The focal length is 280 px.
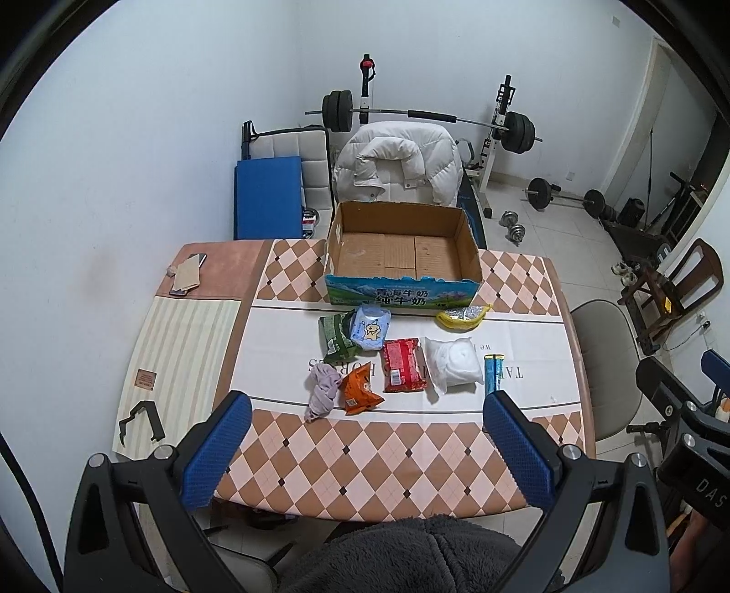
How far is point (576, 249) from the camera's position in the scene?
68.88 inches

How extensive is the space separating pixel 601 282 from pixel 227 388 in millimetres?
2354

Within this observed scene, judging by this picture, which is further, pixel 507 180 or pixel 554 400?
pixel 507 180

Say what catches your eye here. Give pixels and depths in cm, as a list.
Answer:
- table (411, 461): 45.9 cm
- white soft pack (452, 368): 50.2 cm
- yellow banana-shaped pouch (463, 316): 59.0 cm
- red packet (404, 372): 52.4 cm
- open cardboard box (404, 297): 58.9 cm
- white puffer jacket (397, 167): 110.3 cm

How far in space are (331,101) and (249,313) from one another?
4.964 feet

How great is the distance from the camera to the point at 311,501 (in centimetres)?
41.7

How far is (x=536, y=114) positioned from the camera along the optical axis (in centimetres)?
153.6

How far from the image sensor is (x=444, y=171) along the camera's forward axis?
43.04 inches

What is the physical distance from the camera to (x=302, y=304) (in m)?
0.639

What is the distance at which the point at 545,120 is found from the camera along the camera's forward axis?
155.2 centimetres

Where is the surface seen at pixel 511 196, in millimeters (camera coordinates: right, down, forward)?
(1232, -956, 2045)

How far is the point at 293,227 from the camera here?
42.74 inches

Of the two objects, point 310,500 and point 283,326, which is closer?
point 310,500

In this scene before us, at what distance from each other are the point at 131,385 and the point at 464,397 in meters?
0.796

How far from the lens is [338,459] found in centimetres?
46.2

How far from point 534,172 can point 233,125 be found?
7.927 feet

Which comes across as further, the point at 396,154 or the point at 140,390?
the point at 396,154

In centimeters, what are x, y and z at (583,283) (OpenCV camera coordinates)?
(153.7, -17.5, 156.2)
